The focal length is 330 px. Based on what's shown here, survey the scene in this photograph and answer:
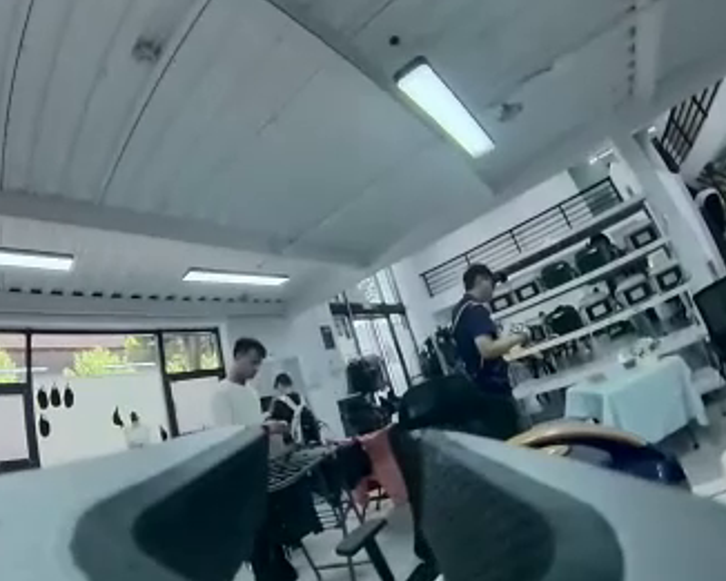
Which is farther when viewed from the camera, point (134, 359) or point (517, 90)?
point (134, 359)

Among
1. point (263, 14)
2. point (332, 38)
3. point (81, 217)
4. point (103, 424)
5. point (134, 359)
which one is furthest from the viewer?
point (134, 359)

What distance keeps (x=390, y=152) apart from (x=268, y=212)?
1230mm

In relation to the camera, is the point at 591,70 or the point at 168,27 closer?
the point at 168,27

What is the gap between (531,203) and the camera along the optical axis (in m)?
8.24

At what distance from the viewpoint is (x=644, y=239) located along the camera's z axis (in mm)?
2515

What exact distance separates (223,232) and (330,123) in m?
1.52

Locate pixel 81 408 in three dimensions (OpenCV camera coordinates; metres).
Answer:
(-3.275, 1.442, 3.111)

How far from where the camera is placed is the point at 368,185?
3048 millimetres

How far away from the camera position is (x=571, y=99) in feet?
8.37

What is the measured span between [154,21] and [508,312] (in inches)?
139.83

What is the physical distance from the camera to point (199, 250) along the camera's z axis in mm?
2978

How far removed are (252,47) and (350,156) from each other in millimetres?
1231

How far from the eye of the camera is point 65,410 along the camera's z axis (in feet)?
9.69

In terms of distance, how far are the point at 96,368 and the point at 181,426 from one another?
134.1cm

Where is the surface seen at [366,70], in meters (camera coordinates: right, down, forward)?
(0.033, -1.255, 1.695)

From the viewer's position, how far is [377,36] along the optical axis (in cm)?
160.5

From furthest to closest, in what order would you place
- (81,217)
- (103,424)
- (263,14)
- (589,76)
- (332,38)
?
(103,424)
(589,76)
(81,217)
(332,38)
(263,14)

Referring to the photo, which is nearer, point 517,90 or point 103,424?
point 517,90

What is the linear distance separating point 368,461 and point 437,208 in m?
2.85

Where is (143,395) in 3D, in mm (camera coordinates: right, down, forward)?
(-2813, 1394, 3778)

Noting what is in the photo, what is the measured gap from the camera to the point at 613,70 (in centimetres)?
225.5

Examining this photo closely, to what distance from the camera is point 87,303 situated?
10.903 feet
